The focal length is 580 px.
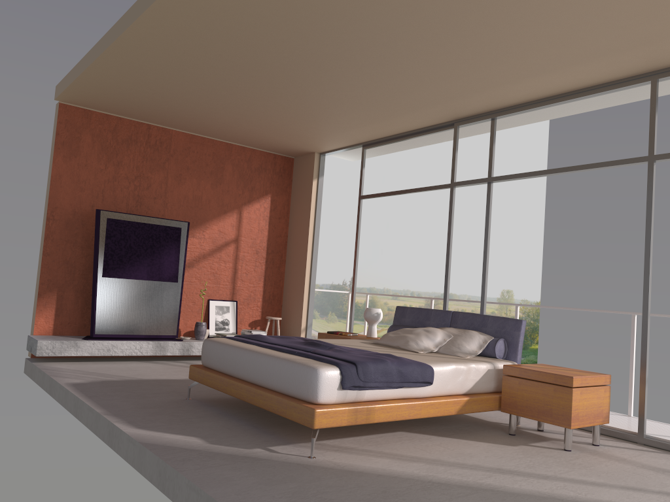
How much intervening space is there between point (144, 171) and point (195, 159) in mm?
777

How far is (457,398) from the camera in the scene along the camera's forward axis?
14.9ft

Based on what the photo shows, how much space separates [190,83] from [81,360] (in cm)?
359

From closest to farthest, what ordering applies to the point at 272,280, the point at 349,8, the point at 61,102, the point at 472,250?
the point at 349,8 < the point at 61,102 < the point at 272,280 < the point at 472,250

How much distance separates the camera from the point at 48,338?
22.1 ft

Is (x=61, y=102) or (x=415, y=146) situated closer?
(x=61, y=102)

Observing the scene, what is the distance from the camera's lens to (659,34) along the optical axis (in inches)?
171

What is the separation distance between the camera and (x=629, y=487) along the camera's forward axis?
357 cm

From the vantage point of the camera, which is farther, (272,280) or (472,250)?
(472,250)

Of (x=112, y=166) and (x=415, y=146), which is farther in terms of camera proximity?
(x=415, y=146)

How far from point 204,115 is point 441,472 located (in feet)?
17.6

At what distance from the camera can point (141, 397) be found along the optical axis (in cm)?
515

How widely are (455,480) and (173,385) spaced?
3335 millimetres

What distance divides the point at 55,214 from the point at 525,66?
563 centimetres

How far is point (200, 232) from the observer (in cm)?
830

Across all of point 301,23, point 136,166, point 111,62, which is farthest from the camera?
point 136,166

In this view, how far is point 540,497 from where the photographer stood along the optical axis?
10.7ft

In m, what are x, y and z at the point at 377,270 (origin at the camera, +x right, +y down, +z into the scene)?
(1.89, 0.85, 25.57)

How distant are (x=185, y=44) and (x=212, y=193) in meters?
3.44

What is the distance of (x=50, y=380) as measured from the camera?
583 cm

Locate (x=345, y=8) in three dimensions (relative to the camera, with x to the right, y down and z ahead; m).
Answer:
(0.08, -1.80, 4.30)

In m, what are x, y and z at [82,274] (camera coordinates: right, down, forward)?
(-3.19, 0.30, 7.33)

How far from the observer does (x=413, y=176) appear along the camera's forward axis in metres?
25.8
